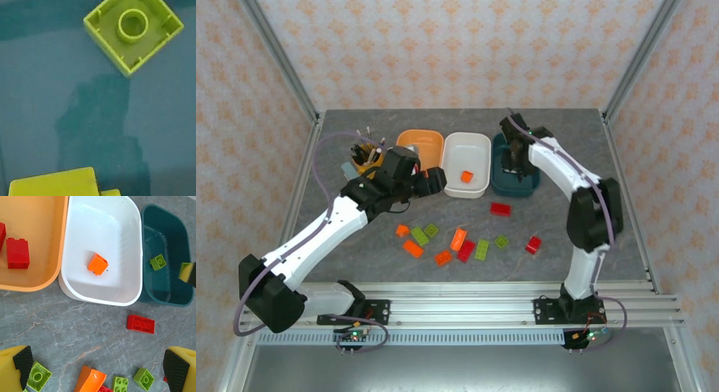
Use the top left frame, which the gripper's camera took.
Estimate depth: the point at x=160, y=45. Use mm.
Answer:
approximately 171 mm
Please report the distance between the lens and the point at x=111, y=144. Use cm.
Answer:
approximately 19.5 cm
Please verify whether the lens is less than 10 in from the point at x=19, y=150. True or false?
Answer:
true
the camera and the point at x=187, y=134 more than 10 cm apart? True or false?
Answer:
true
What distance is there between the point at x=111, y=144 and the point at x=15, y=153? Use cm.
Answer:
approximately 4.9 cm
